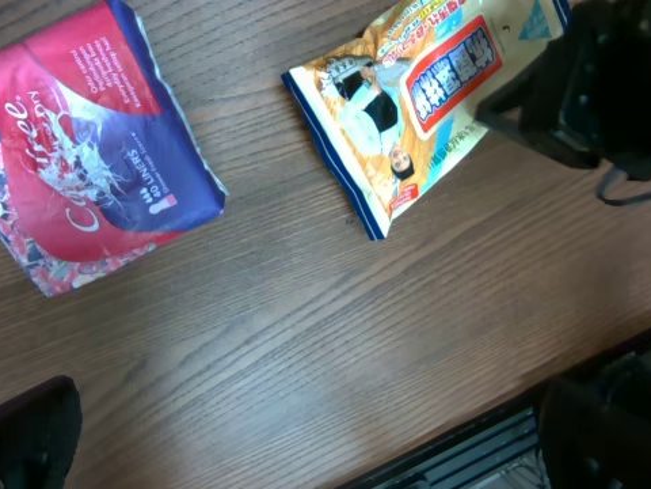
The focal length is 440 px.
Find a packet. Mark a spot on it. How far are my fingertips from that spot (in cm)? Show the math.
Where the fingertips would meet: pixel (297, 401), depth ~ 9.5 cm
Packet: pixel (54, 128), depth ~ 23.0 cm
Forward = object depth - fingertip depth = 23.0 - 9.5 = 13.5 cm
Right of the fingertips ~ -12.9 cm
Down from the fingertips ~ -9.5 cm
Distance = sqrt(forward**2 + right**2 + down**2) = sqrt(13.5**2 + (-12.9)**2 + (-9.5)**2) = 21.0 cm
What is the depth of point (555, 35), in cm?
35.0
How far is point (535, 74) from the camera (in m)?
0.27
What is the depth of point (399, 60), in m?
0.32
